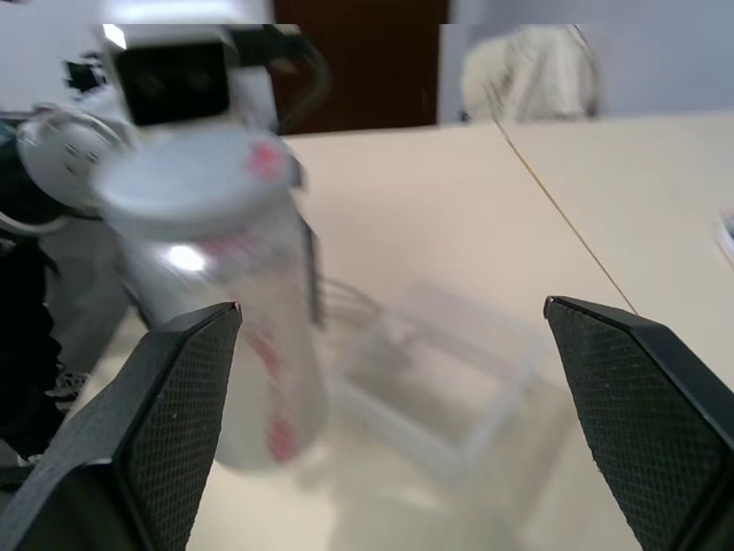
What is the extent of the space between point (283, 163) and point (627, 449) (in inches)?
4.22

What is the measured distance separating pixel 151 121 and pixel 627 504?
0.591 feet

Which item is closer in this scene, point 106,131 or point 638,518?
point 638,518

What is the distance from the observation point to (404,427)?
0.257m

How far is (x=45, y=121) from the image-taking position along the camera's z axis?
0.240 metres

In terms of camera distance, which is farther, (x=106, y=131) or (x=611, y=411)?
(x=106, y=131)

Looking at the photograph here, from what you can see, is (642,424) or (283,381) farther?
(283,381)

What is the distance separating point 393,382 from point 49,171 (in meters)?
0.236

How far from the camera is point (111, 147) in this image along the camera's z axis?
24.3 cm

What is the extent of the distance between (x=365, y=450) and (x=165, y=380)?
0.703 feet

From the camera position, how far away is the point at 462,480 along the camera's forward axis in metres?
0.242

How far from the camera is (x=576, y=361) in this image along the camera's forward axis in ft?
0.298

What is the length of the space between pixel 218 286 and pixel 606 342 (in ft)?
0.306

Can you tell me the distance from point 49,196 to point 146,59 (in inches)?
6.72

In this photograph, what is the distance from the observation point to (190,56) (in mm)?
159

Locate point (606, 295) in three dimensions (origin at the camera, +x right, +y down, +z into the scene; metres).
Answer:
(0.196, 0.019, 0.357)

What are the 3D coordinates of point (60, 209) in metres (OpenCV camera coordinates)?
(-0.195, -0.041, 0.293)

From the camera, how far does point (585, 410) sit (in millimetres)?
87

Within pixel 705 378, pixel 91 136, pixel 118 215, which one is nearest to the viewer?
pixel 705 378

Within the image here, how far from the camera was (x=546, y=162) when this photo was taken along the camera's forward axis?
22.04 inches

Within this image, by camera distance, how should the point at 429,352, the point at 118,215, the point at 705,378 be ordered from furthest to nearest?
the point at 429,352 > the point at 118,215 > the point at 705,378

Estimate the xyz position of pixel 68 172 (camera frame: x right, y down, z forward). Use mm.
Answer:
(-162, -55, 250)

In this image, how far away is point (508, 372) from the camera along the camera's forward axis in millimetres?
296
